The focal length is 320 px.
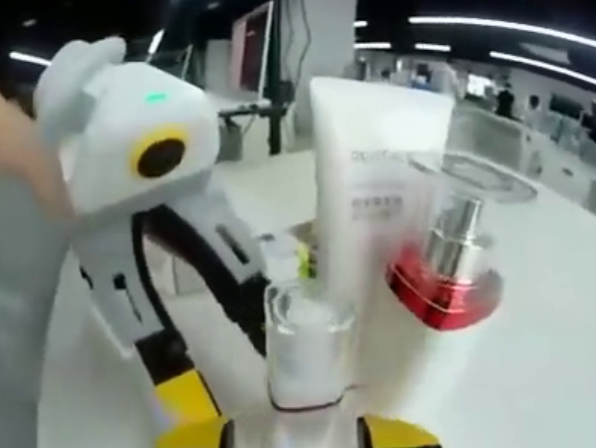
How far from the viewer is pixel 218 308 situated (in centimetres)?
27.4

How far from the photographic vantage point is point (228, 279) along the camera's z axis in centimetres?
16.4

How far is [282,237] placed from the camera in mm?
395

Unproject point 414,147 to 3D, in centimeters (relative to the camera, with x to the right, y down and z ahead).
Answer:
(4.3, -3.0, 11.2)

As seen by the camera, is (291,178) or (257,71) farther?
(257,71)

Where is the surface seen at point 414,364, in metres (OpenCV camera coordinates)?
(0.042, 0.049, 0.102)

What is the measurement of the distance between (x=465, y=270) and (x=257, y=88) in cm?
71.3

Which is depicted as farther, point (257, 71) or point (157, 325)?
point (257, 71)

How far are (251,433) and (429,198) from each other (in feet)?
0.555

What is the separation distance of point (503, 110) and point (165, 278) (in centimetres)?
515.9

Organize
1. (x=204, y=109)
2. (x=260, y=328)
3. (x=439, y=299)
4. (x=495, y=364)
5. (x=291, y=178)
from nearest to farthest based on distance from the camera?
(x=439, y=299)
(x=204, y=109)
(x=260, y=328)
(x=495, y=364)
(x=291, y=178)

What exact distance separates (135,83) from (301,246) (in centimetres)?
28.7

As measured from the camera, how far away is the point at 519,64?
3.505 metres

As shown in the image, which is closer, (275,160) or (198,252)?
(198,252)

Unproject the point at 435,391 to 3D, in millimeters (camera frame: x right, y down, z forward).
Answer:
(56, 65, 107)

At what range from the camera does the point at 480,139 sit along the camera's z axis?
1.823 m

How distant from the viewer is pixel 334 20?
388.9cm

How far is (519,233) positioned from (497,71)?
4.882 meters

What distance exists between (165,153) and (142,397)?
17.2 centimetres

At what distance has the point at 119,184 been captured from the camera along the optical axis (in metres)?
0.119

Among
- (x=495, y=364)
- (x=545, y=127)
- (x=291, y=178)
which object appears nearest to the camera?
(x=495, y=364)

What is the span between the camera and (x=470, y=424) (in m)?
0.165

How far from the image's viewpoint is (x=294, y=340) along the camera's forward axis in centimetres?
9.8
